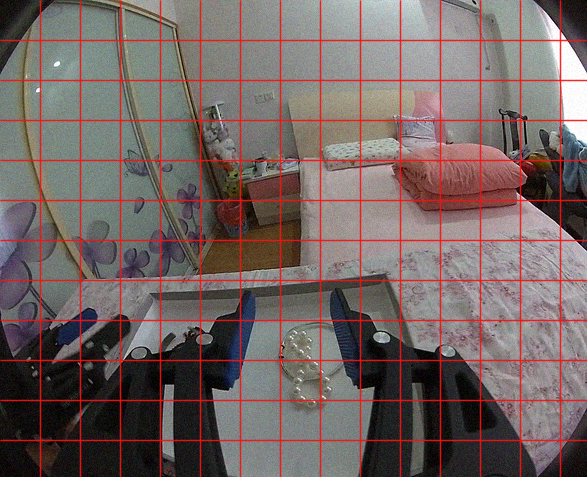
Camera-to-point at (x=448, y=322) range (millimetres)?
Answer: about 193 mm
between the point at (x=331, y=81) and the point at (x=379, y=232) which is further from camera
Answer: the point at (x=331, y=81)
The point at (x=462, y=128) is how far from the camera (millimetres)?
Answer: about 1695 mm
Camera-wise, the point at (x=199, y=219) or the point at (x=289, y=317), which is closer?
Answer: the point at (x=289, y=317)
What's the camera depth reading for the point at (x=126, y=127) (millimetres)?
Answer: about 985 mm
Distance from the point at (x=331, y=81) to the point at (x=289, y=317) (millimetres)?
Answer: about 2047 mm
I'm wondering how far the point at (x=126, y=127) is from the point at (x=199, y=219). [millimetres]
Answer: about 1006 mm
